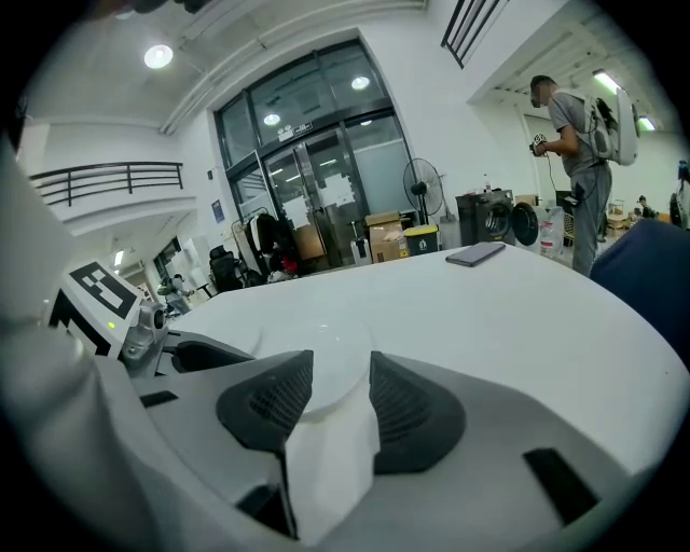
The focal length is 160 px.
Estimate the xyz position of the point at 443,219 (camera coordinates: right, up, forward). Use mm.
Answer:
(1481, 825, 2173)

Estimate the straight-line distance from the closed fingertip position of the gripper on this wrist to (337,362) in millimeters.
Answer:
98

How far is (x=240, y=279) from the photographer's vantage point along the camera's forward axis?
3066 mm

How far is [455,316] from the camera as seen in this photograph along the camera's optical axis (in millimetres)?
192

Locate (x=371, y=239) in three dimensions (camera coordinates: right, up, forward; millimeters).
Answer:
(376, 490, 2281)

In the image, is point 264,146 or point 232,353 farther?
point 264,146

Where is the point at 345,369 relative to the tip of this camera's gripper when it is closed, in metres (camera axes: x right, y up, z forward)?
(0.008, -0.058, 0.069)

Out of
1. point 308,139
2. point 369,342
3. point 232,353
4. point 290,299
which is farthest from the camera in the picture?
point 308,139

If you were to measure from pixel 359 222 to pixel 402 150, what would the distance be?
1467 millimetres

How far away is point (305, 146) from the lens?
2.46 meters

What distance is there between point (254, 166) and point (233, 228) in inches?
52.90

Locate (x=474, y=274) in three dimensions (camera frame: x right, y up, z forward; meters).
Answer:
(0.244, 0.000, 0.259)

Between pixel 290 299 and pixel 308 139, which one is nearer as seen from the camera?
pixel 290 299

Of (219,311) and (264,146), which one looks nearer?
(219,311)

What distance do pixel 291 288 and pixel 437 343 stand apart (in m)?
0.42

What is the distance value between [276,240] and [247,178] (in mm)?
1726

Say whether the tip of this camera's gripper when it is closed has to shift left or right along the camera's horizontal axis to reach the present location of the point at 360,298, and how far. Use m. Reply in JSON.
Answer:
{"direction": "right", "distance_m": 0.038}

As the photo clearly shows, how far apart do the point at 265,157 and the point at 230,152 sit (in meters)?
1.20

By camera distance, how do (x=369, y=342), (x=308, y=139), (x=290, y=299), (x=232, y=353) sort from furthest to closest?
(x=308, y=139)
(x=290, y=299)
(x=369, y=342)
(x=232, y=353)

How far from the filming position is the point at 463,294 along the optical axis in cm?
22.4

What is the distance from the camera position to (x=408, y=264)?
0.40 metres

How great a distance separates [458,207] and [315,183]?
2374mm

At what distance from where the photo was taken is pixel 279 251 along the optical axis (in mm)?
2711

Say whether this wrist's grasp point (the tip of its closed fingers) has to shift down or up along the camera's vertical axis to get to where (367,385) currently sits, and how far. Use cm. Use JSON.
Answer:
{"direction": "down", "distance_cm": 6.1}

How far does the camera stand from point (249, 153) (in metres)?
2.69

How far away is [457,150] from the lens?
1805mm

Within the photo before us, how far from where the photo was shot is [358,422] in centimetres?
11.4
